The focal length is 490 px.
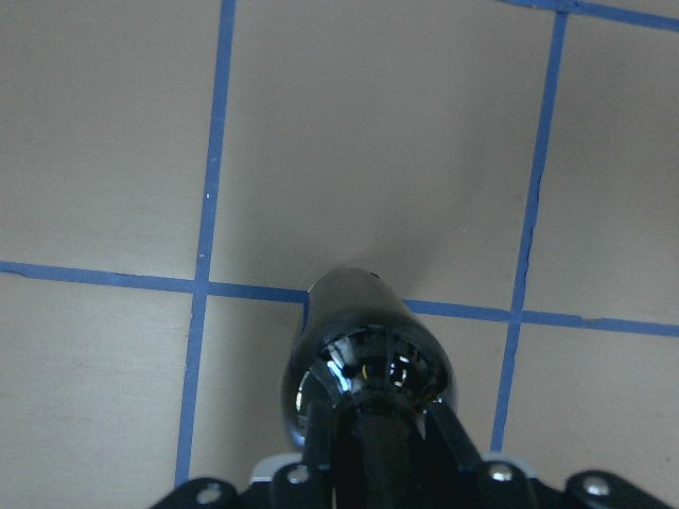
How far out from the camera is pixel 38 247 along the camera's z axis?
0.346 meters

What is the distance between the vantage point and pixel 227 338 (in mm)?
364

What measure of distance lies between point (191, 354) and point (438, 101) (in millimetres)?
263

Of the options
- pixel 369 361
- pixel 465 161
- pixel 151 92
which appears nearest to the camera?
pixel 369 361

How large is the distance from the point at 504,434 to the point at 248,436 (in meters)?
0.202

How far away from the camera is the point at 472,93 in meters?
0.367

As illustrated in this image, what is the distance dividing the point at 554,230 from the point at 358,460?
0.999ft

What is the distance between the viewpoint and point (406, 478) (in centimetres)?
12.5

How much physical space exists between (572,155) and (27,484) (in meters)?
0.478

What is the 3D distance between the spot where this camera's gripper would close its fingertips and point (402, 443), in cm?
1.9

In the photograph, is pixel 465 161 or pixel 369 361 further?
pixel 465 161

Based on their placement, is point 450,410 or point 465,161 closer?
point 450,410

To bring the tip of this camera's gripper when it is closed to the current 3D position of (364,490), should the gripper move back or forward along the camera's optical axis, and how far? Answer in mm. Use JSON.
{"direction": "back", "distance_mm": 40}

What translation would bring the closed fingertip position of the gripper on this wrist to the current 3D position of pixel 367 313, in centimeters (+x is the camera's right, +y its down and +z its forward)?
(-0.2, -3.4, 4.4)

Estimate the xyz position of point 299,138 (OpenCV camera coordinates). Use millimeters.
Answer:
(-32, -84, 357)

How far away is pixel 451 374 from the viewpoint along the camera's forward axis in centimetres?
20.2

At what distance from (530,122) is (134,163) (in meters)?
0.294

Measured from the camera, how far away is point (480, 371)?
0.386 m

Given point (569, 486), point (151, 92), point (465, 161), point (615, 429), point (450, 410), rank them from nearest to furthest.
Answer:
point (569, 486) < point (450, 410) < point (151, 92) < point (465, 161) < point (615, 429)

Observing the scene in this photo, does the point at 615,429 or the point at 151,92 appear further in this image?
the point at 615,429

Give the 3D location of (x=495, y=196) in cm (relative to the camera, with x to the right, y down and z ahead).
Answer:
(11.6, -4.4, 37.5)

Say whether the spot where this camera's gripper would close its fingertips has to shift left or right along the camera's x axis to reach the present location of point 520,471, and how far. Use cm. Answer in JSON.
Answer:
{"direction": "right", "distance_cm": 3.0}

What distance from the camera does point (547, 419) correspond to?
39.5cm

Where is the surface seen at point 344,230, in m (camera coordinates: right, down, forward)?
(0.000, -0.017, 0.366)

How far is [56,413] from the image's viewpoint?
356mm

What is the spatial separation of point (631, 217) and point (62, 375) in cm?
44.9

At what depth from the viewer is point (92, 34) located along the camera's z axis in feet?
1.108
